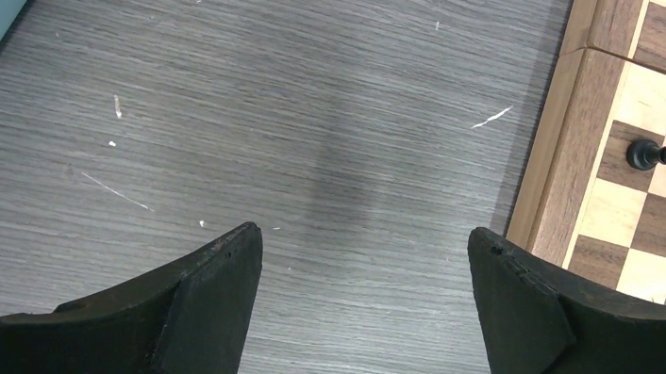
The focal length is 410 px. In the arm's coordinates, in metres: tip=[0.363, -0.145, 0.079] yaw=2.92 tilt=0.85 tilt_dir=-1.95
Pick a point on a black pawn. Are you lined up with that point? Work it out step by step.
Black pawn: pixel (646, 154)
Spot straight below the gripper: (345, 219)
Error right in the picture ≈ 0.141 m
Error up in the picture ≈ 0.032 m
Picture right, in the arm's axes = (cos(yaw), sin(yaw)) = (cos(2.92), sin(2.92)) = (-0.976, 0.220)
Picture up, in the arm's axes = (-sin(yaw), cos(yaw)) = (-0.220, -0.976)
Move = error right × picture right + error up × picture up = 0.141 × (-0.976, 0.220) + 0.032 × (-0.220, -0.976) = (-0.145, 0.000) m
Target = tip + move = (0.363, -0.145) + (-0.145, 0.000) = (0.218, -0.145) m
Distance to move = √((-0.145)² + 0.000²) = 0.145 m
Lined up (within 0.02 m)? 0.145 ≥ 0.02, so no
